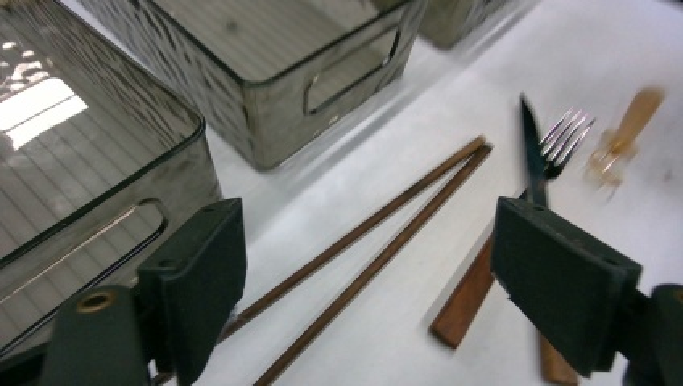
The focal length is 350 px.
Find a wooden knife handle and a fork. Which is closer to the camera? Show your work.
Wooden knife handle: pixel (456, 316), depth ≈ 18.5 cm
Fork: pixel (561, 142), depth ≈ 26.9 cm
Compare the depths: 18.5 < 26.9
Answer: wooden knife handle
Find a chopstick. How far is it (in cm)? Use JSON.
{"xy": [458, 179], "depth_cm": 23.8}
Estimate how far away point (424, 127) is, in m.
0.261
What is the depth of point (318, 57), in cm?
17.5
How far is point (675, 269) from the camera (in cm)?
22.6
